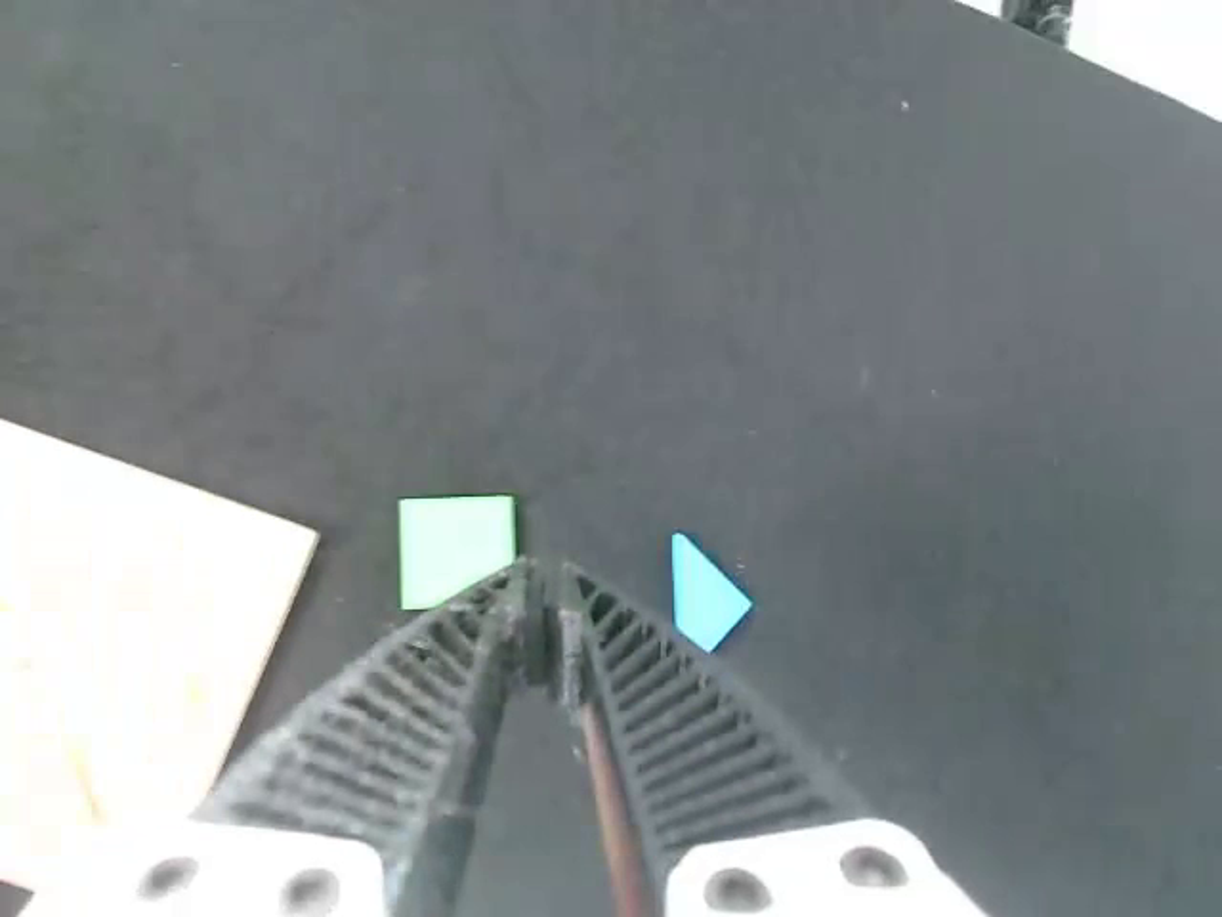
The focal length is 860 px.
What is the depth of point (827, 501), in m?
0.311
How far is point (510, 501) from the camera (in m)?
0.290
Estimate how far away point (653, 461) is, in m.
0.304
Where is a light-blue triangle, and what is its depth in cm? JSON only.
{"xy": [711, 602], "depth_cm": 30.0}
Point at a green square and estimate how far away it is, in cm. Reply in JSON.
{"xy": [455, 539], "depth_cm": 28.5}
